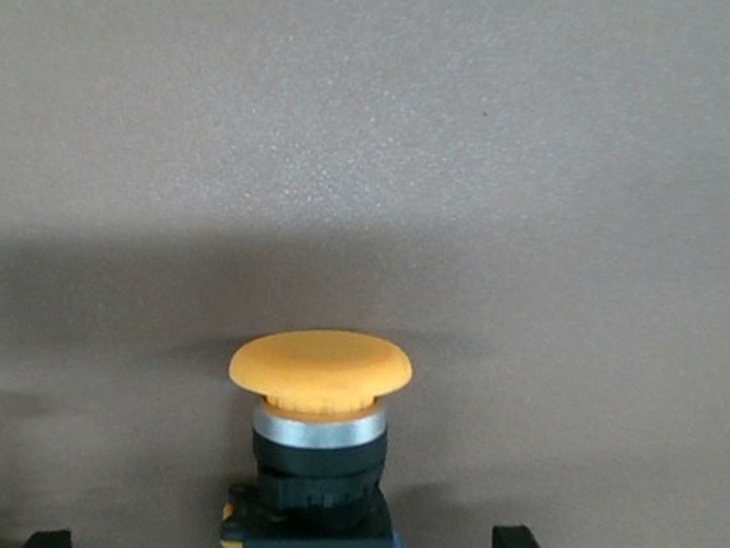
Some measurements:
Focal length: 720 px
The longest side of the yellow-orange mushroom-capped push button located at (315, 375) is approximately 4 cm.
